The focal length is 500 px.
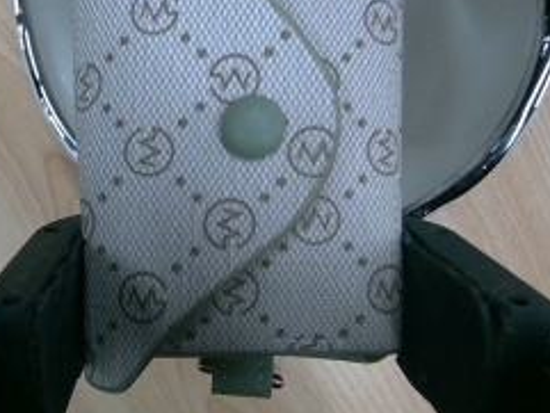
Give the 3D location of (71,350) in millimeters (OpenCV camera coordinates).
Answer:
(-34, 24, 78)

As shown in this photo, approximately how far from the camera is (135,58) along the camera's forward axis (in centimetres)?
7.9

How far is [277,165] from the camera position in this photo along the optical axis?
83 mm

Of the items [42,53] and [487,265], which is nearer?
[487,265]

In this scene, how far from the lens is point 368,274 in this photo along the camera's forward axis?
0.09 m

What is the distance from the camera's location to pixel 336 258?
86 mm

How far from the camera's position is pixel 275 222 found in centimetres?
8.3

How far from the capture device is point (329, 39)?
0.08 m

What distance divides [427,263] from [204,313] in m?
0.04

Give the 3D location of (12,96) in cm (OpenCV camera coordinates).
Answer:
(-10.2, -4.3, 18.2)

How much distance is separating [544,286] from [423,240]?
0.19 m

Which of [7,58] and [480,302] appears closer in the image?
[480,302]

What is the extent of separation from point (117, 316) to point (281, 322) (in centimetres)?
2.8

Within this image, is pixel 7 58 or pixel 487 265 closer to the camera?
pixel 487 265

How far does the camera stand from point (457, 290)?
3.10 inches

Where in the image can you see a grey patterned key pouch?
(240, 149)

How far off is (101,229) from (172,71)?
0.095 ft

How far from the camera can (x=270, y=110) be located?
0.268 feet
